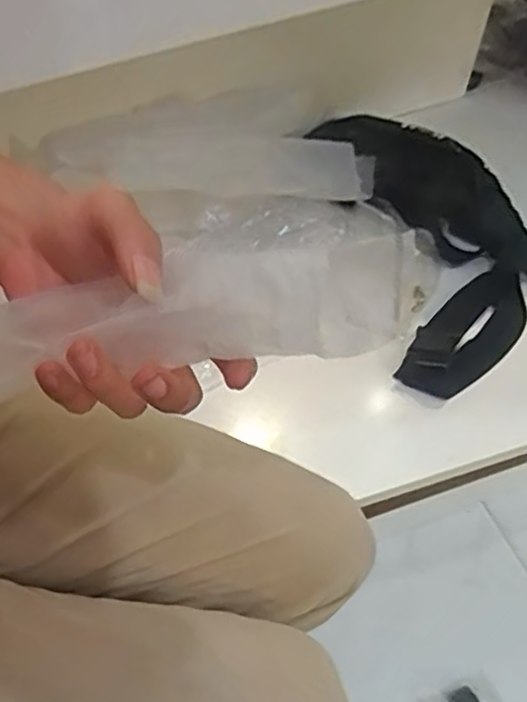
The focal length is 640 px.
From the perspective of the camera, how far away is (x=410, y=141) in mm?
904

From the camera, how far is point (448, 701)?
0.724 metres

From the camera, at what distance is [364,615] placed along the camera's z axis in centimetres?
80.3

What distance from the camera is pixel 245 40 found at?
2.956ft

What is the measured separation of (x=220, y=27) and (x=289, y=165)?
148 mm

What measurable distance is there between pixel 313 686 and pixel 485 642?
504 mm

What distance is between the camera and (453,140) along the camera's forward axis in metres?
0.909

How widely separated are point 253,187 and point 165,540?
0.472 metres

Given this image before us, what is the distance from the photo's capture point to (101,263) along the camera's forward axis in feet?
1.083

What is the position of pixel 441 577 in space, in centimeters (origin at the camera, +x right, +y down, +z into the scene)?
(24.0, 31.4, 85.1)

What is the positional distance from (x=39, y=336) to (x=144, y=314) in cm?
7.7

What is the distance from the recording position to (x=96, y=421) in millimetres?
456

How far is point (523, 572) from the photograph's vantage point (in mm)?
859

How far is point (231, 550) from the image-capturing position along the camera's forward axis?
43.8 cm

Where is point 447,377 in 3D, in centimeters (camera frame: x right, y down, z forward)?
(17.9, 3.6, 67.1)

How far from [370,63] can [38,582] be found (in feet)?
2.849

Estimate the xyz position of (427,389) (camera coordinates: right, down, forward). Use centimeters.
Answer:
(15.9, 4.7, 66.5)
